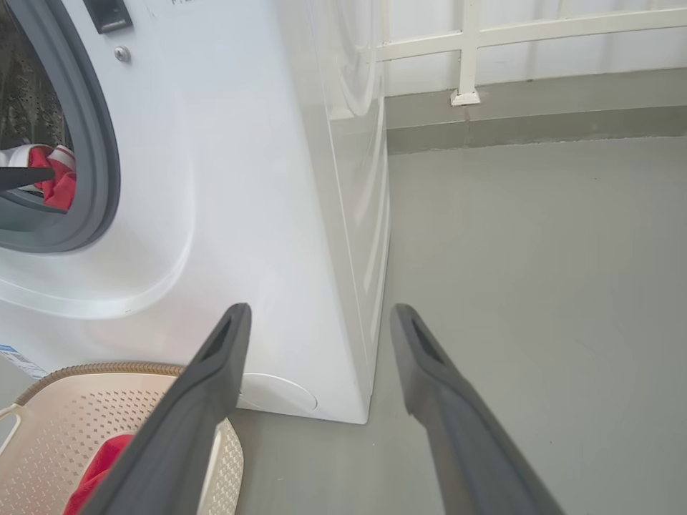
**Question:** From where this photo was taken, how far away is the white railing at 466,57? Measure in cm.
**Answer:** 77.5

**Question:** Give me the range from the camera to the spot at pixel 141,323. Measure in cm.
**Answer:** 32.2

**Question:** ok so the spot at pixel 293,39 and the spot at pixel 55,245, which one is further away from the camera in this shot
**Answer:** spot at pixel 55,245

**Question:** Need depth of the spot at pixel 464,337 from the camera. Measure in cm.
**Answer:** 48.3

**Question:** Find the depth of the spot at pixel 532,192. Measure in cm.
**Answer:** 68.9

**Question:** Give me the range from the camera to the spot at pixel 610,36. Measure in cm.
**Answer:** 81.4

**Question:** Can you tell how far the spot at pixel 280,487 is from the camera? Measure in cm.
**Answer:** 37.3

